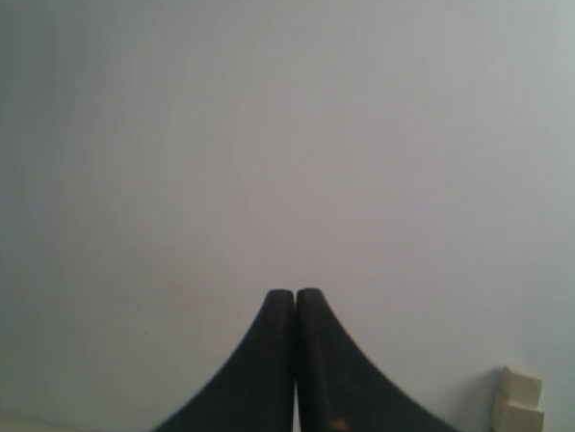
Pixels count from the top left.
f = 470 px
Operator: Checking: how far is the point at (274, 64) from my camera right now?
Robot: Somewhere near 26.2 inches.
Operator: the depth at the small cream stepped block seen at (519, 404)?
Robot: Roughly 25.2 inches from the viewpoint.
Operator: What's the depth to the point at (196, 179)?
Robot: Roughly 27.2 inches from the viewpoint.
Operator: The point at (70, 33): more than 22 inches from the lens or not? (Y/N)
Robot: Y
Operator: What's the depth to the point at (481, 278)?
Robot: About 26.1 inches.
Operator: So how far away from us is the point at (482, 249) in this picture?
Robot: The camera is 26.0 inches from the point at (482, 249).
Operator: Can you estimate how far the point at (182, 386) is from the small cream stepped block seen at (519, 404)?
Robot: It's about 18.1 inches.
Operator: Distance between the point at (70, 33) and the point at (196, 179) please
Robot: Best guess: 11.1 inches.
